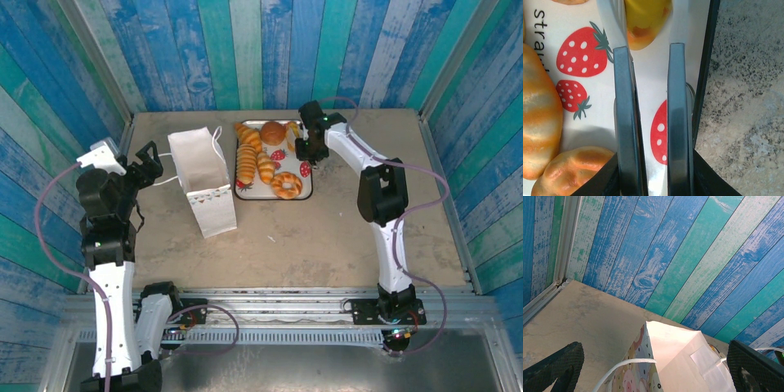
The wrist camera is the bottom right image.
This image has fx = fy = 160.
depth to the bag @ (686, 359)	31.8 cm
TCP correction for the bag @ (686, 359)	6.3 cm to the right / 18.8 cm down
